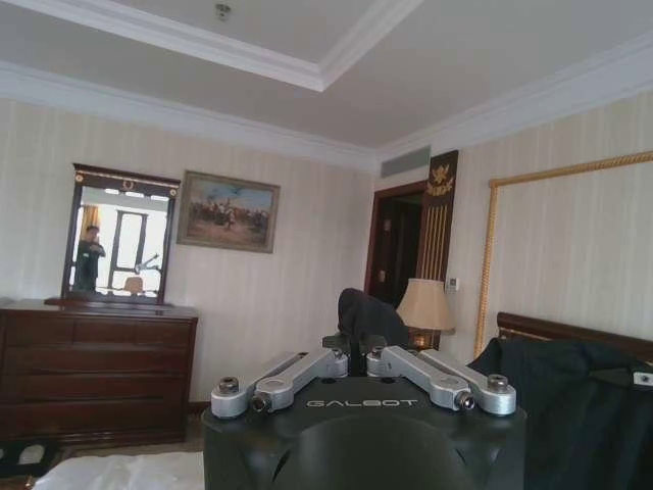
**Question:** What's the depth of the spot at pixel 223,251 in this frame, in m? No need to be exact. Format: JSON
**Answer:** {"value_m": 3.36}

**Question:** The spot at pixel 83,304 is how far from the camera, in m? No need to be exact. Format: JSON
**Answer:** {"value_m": 2.77}

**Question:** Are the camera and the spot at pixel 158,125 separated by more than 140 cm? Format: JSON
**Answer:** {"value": true}

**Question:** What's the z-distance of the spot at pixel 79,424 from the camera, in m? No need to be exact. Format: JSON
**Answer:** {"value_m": 2.55}

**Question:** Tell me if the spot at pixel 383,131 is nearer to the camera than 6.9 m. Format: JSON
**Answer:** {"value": true}

